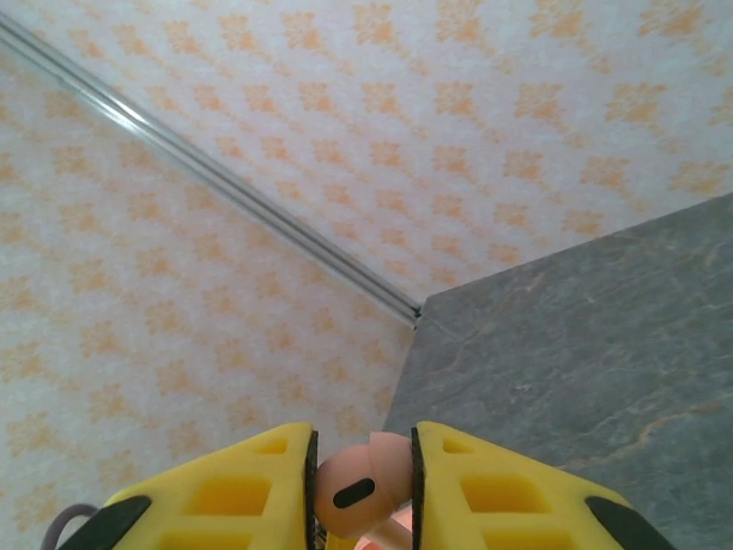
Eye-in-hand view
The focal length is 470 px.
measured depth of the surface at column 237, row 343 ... 79.1 centimetres.
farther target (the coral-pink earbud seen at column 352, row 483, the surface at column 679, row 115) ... The surface at column 679, row 115.
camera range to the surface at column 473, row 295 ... 81.4 centimetres.
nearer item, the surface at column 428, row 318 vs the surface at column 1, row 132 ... The surface at column 1, row 132.
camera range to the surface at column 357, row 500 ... 8.4 centimetres.
